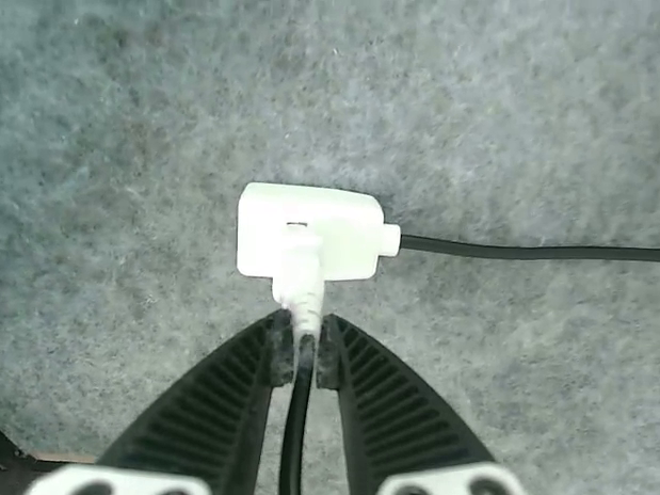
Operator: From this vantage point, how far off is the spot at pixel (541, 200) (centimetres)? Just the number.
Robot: 17.4
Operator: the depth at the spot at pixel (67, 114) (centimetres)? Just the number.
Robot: 16.7
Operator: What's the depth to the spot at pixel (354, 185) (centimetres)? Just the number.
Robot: 17.5
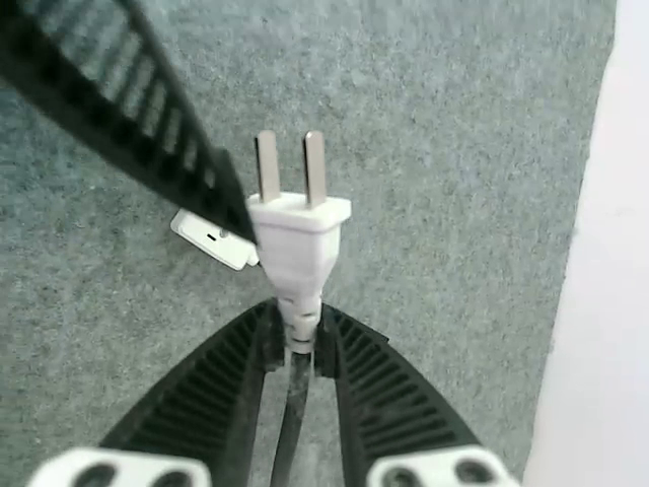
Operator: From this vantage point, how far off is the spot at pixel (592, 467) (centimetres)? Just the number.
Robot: 43.8
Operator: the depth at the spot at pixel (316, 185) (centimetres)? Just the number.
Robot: 9.9
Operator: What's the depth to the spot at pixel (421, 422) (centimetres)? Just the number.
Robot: 8.7
